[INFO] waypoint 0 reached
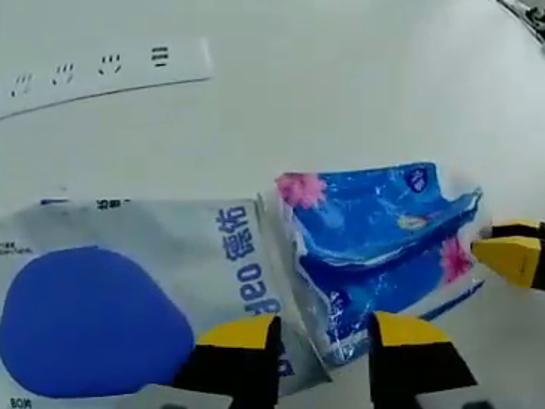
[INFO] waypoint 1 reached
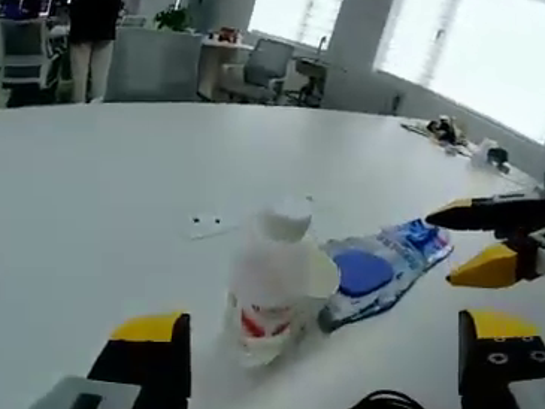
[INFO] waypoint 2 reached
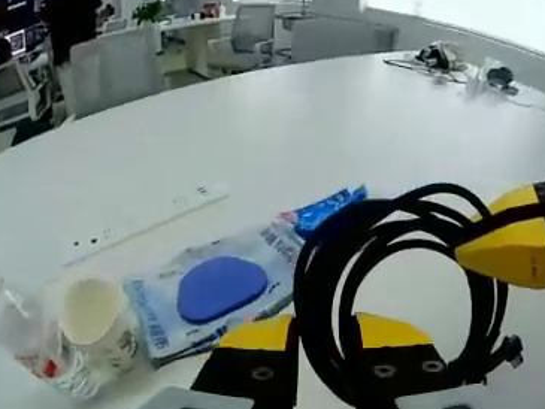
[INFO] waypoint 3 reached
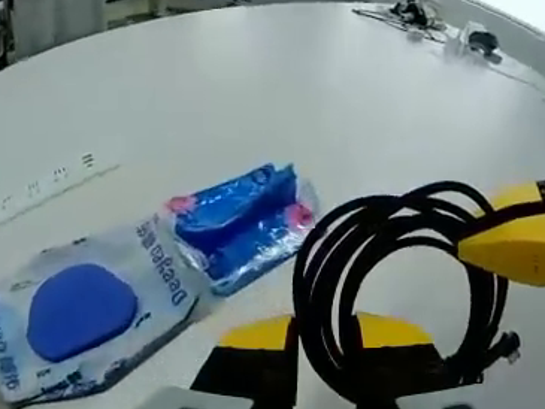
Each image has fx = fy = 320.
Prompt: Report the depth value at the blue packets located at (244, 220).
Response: approximately 0.280 m

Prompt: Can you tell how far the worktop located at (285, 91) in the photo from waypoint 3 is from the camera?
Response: approximately 0.492 m

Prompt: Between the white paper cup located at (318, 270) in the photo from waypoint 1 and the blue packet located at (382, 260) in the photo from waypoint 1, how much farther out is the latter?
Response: approximately 0.145 m

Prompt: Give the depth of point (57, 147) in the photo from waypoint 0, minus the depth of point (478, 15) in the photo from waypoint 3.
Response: -1.210 m

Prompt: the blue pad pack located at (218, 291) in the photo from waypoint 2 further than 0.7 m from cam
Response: nope

